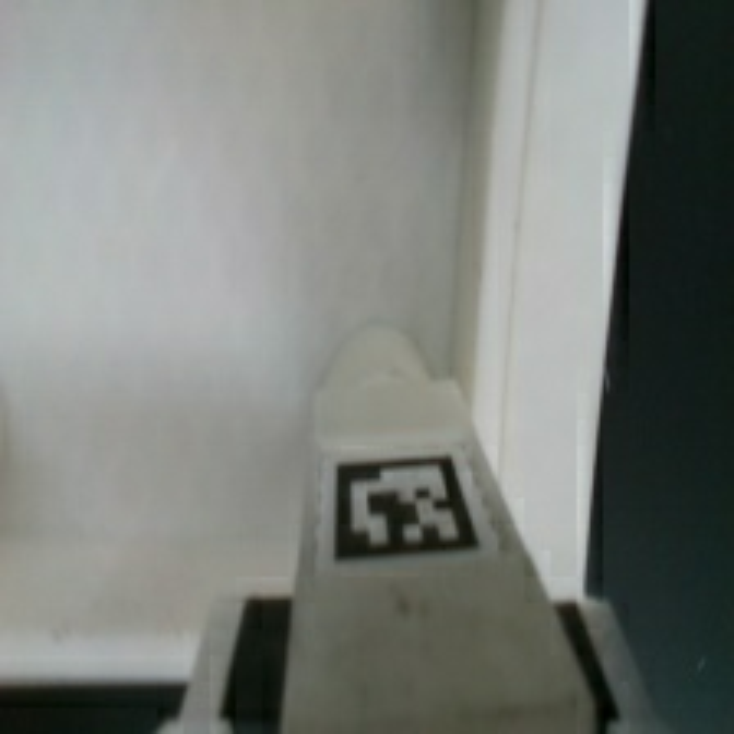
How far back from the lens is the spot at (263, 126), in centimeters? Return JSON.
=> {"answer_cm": 12.7}
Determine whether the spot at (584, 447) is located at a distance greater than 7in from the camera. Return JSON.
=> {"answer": false}
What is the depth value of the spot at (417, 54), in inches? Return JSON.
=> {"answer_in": 4.9}
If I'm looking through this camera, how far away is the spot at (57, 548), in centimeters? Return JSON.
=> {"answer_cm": 14.3}
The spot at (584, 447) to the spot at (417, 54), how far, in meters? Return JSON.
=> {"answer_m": 0.064}
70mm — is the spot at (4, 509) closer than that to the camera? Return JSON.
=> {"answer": false}
